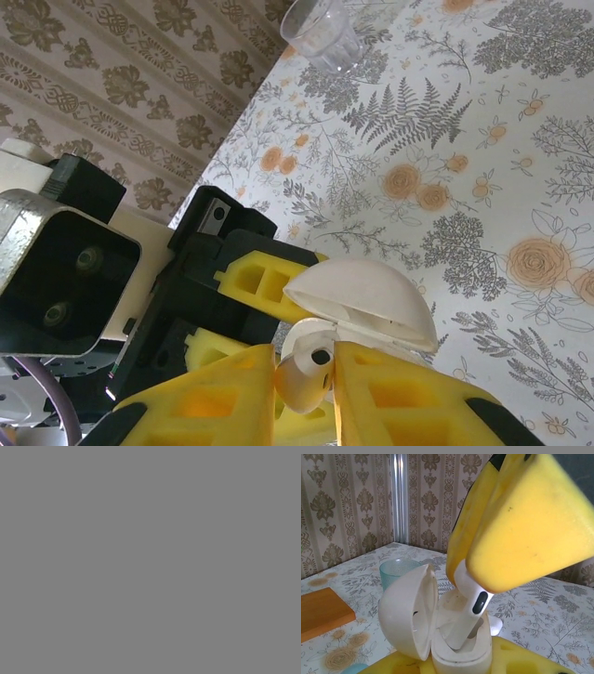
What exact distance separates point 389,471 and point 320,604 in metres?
0.509

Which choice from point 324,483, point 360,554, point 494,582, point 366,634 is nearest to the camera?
point 494,582

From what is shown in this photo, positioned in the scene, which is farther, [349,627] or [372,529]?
[372,529]

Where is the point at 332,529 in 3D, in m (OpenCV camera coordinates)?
(-0.313, -0.094, 0.603)

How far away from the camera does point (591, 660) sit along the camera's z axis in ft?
1.110

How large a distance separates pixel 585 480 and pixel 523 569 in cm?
2.9

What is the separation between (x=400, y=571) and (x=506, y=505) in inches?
14.97

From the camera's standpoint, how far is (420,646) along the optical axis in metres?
0.065

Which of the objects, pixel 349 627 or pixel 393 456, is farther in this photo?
pixel 393 456

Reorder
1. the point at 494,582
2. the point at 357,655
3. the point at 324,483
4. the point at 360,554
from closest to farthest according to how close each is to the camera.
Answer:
the point at 494,582 → the point at 357,655 → the point at 324,483 → the point at 360,554

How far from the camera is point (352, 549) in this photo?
680 mm

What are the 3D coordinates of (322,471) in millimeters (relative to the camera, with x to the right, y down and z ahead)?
(-304, -226, 548)

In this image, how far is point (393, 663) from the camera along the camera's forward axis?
0.225ft

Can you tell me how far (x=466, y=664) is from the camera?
6.1 cm

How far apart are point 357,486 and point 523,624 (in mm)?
588

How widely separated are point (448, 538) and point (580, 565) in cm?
44.6

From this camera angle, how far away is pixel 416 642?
0.063 metres

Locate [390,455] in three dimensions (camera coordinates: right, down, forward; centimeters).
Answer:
(-18.9, -36.1, 73.5)

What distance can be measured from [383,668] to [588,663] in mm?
390

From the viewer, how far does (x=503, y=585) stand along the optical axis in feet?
0.208

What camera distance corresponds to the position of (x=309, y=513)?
53.8 centimetres

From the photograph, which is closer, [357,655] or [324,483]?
[357,655]

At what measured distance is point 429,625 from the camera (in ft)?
0.244
